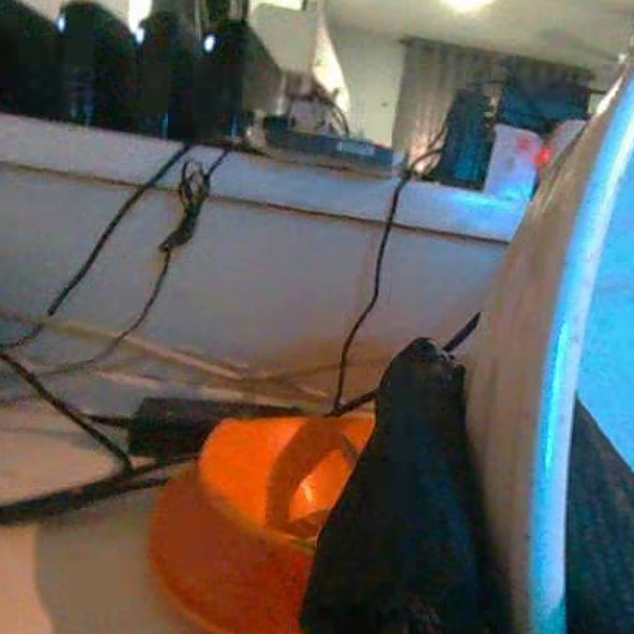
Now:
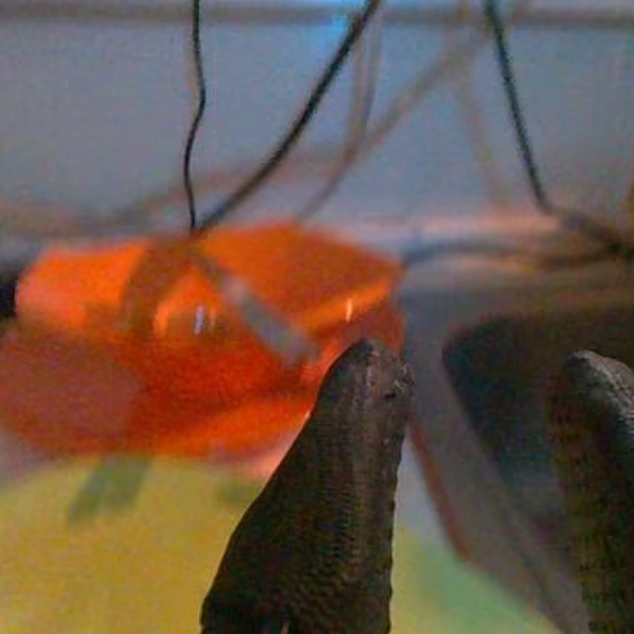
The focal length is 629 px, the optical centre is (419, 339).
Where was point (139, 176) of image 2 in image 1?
[303, 347]
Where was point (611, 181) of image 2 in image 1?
out of view
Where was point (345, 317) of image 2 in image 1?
hidden
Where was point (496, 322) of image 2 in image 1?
hidden
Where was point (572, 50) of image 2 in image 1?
out of view
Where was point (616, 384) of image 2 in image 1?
on the gripper
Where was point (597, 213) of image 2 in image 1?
out of view
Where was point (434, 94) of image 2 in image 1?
hidden
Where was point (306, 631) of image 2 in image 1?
on the gripper
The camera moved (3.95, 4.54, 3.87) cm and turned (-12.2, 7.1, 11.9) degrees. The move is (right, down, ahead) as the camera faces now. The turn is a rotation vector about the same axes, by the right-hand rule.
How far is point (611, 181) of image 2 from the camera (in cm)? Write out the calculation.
In image 1: out of view, so can't triangulate
Estimated depth ≈ 54.1 cm
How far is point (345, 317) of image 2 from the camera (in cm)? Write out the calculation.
In image 1: hidden, so can't triangulate
Estimated depth ≈ 29.6 cm
